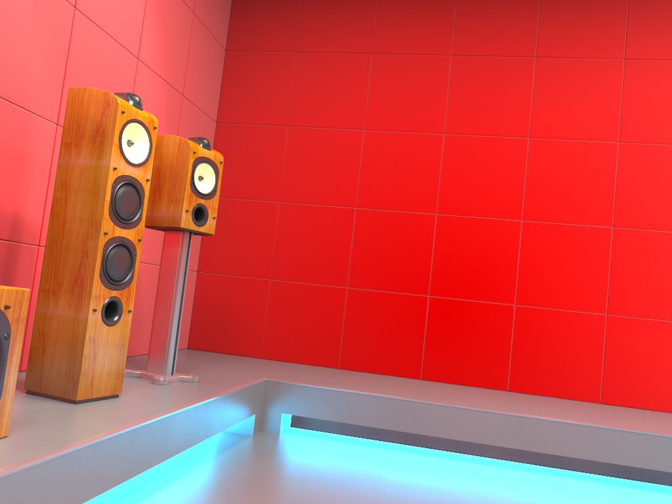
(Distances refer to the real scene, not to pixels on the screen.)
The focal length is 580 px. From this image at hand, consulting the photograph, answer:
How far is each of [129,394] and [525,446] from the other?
1681 millimetres

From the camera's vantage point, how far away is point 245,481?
2043 millimetres

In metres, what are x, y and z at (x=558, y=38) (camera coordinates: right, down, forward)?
(1.34, -1.29, 3.50)

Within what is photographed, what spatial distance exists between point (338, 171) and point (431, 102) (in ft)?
2.35

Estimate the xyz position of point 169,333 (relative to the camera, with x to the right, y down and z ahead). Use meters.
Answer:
(-0.70, 0.34, 2.46)

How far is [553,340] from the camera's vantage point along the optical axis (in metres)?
3.33

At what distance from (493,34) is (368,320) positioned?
1920mm

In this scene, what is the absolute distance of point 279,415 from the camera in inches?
110

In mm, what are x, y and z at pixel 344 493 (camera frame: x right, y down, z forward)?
(29, 842, 2031)

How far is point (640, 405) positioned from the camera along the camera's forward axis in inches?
127

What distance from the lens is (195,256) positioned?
3752 millimetres

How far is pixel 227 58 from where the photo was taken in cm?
391

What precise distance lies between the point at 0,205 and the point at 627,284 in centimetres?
312

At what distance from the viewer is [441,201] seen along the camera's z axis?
3538 millimetres

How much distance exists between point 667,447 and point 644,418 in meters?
0.45

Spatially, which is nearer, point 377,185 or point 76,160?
point 76,160

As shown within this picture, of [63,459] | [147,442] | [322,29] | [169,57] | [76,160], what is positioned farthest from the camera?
[322,29]

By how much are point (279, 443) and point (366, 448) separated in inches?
16.0

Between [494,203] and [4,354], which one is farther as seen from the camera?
[494,203]

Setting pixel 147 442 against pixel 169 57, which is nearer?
pixel 147 442

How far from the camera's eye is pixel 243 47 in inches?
153

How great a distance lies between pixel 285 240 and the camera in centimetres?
370

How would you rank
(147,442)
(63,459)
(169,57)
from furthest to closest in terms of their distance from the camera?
(169,57) > (147,442) > (63,459)
